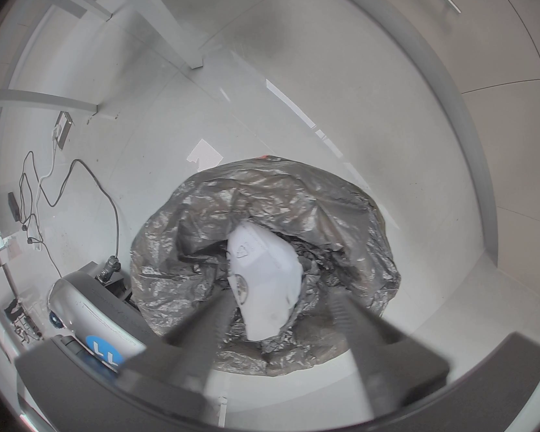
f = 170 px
1. Farther one, pixel column 132, row 233 or pixel column 134, row 146?
pixel column 132, row 233
2. Which of pixel column 431, row 251 and pixel column 328, row 60 is at the front, depth-wise?
pixel column 328, row 60
3. If you measured straight from pixel column 249, row 52 to pixel column 328, row 60 with a ruler, what would you get?
around 17 cm
